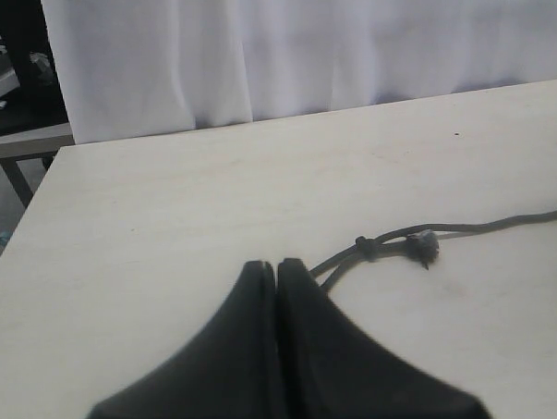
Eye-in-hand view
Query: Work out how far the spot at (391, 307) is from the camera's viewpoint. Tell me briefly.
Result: The depth of the spot at (391, 307) is 36.0 centimetres.
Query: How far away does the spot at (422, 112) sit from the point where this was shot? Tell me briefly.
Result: In camera coordinates, the spot at (422, 112) has a depth of 65.1 centimetres.
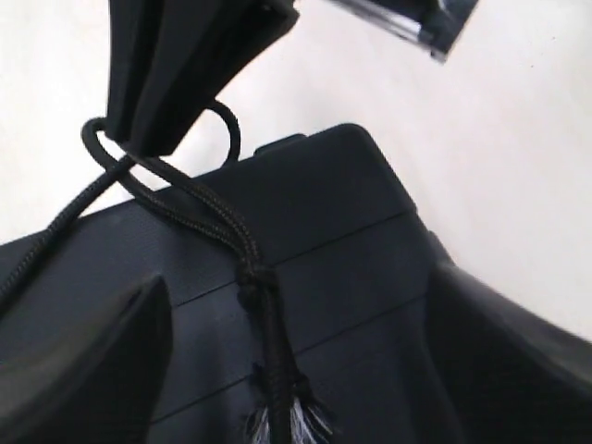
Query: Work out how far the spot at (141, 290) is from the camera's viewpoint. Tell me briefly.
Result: The depth of the spot at (141, 290) is 10.2 centimetres.
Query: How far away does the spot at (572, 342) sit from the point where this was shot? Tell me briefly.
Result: In camera coordinates, the spot at (572, 342) has a depth of 7.8 centimetres.
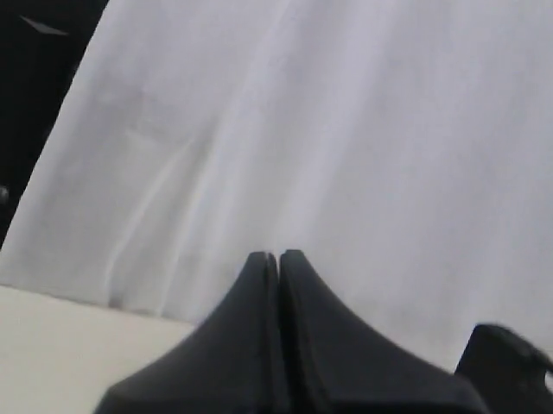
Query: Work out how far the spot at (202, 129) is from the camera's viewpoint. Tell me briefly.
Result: The depth of the spot at (202, 129) is 62.3 centimetres.
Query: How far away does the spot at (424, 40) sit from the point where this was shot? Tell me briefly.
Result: In camera coordinates, the spot at (424, 40) has a depth of 64.7 centimetres.
